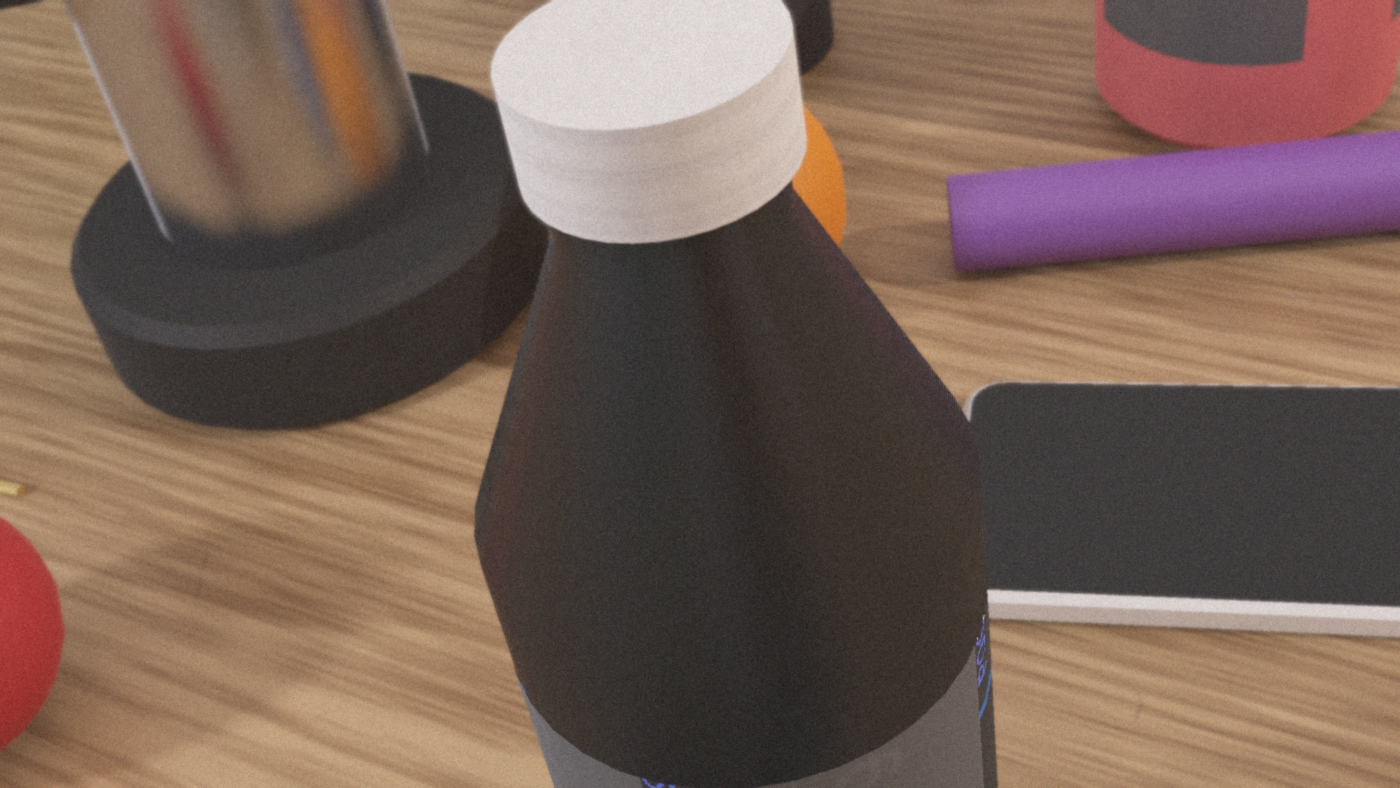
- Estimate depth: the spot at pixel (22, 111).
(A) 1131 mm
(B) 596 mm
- B
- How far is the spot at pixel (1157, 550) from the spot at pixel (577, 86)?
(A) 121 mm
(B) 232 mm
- B
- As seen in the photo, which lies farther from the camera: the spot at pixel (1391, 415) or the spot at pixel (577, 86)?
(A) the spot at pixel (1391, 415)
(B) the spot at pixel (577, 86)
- A
